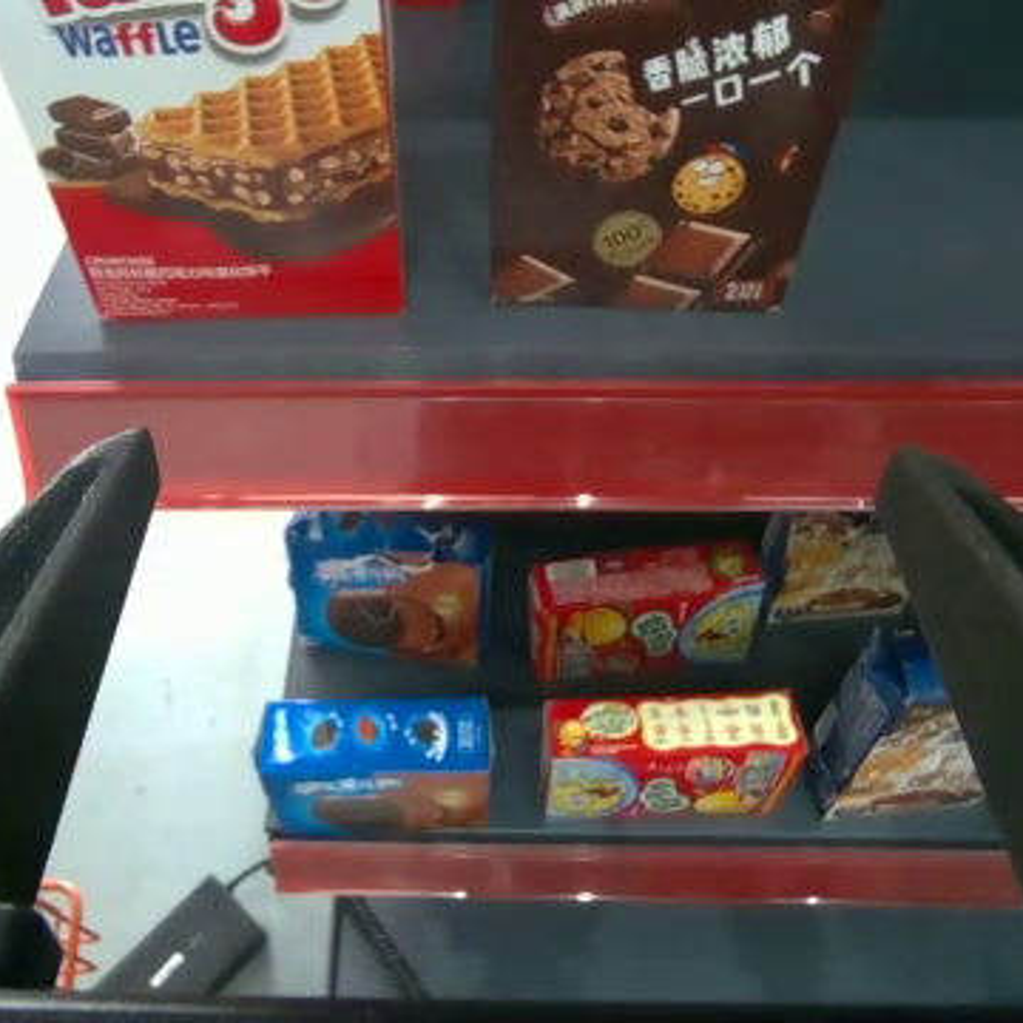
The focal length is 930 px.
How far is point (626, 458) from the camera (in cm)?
28.8
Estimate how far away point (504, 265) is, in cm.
28.8
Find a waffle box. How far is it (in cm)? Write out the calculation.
Location: (206, 103)
Opposite edges: (35, 159), (393, 159)
Size in the image = 393 - 35 = 358 px
Real size ≈ 10.3 cm
Depth = focal length * real size / size in the image = 930 * 10.3 / 358 = 26.8 cm
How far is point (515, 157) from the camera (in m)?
0.257
